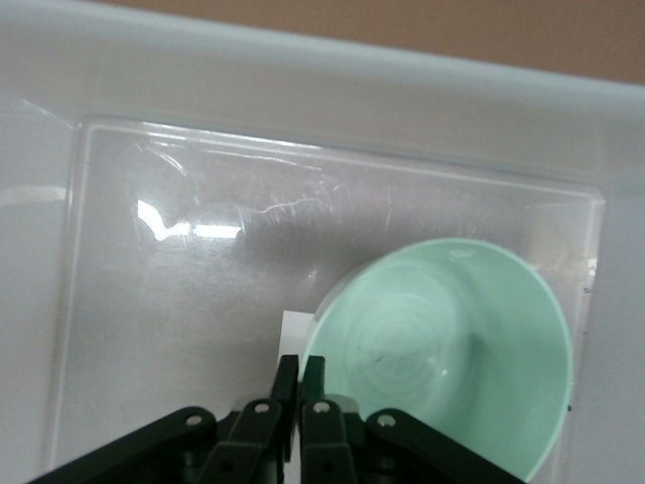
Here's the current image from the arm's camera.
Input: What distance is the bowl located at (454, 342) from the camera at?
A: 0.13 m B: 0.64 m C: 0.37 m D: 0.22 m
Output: D
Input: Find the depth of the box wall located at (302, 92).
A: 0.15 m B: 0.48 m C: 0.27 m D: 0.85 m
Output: A
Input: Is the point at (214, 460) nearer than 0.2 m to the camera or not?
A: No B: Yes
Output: B
